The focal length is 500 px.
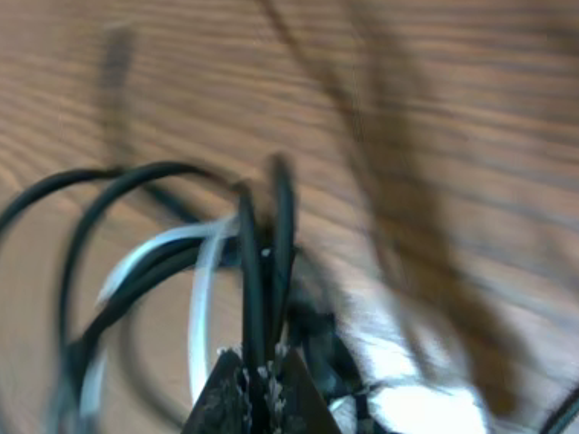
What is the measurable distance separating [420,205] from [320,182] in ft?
0.142

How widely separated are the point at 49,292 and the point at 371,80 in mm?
251

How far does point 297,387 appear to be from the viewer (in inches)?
3.07

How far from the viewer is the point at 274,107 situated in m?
0.220

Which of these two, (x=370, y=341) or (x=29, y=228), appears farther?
(x=29, y=228)

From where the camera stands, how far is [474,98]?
178 millimetres

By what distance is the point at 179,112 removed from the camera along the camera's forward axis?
251mm

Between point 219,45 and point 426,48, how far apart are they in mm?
99

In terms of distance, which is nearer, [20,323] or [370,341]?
[370,341]

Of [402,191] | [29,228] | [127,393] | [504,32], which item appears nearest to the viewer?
[504,32]

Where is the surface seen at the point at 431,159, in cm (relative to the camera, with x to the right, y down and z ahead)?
(5.1, -2.1, 18.6)

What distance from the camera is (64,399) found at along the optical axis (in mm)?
317

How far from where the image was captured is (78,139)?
296 mm

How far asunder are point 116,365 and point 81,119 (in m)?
0.150

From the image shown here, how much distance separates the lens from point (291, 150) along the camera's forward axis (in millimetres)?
217

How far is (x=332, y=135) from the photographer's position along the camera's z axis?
0.207m

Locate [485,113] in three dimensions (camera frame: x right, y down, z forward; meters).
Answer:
(0.067, -0.036, 0.176)

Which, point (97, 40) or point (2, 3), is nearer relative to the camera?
point (97, 40)

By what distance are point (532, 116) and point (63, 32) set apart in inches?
10.64

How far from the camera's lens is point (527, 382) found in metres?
0.173

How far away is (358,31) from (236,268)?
4.57 inches

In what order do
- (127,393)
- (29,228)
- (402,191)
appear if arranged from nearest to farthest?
(402,191) < (127,393) < (29,228)

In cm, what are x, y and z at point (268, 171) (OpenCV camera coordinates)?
(-1.0, -2.0, 22.4)
